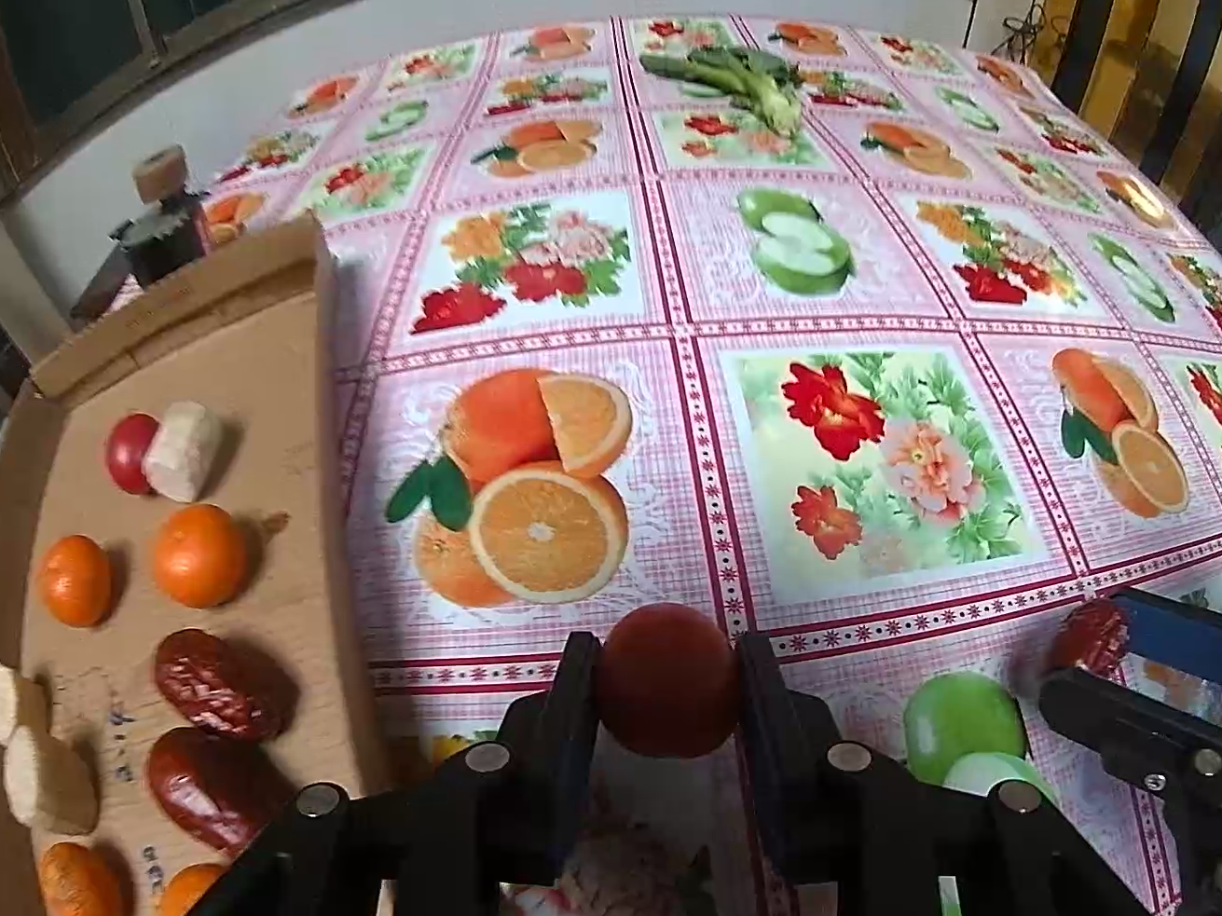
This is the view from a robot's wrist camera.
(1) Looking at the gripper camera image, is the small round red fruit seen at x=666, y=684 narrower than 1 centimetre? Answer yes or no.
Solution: No
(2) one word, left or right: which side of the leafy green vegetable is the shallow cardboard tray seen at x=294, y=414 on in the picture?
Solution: Left
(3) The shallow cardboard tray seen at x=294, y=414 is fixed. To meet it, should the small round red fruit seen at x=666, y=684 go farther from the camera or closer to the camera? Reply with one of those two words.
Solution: Farther
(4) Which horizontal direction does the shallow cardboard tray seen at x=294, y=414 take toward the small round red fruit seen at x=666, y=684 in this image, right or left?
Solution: Right
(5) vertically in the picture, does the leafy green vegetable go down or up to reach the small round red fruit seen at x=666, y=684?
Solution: Down
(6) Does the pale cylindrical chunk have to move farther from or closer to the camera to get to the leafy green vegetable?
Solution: Farther
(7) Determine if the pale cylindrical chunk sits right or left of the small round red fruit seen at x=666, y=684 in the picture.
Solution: Left
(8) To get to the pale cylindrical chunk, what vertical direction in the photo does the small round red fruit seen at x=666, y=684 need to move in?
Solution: Up
